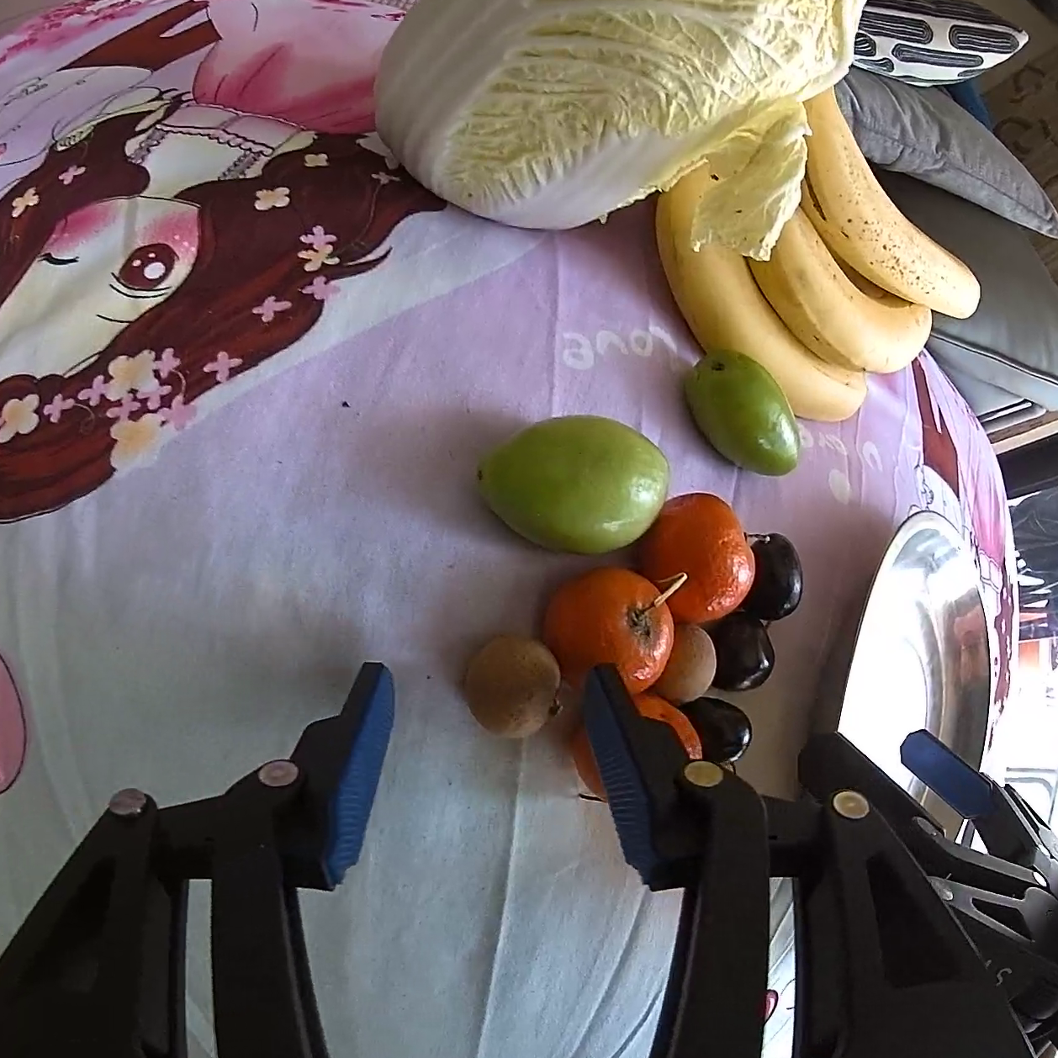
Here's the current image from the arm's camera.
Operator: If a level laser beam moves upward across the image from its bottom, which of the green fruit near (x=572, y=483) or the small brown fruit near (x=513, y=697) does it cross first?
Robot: the small brown fruit
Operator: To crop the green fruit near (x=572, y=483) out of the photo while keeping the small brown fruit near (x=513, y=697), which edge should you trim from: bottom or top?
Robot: top
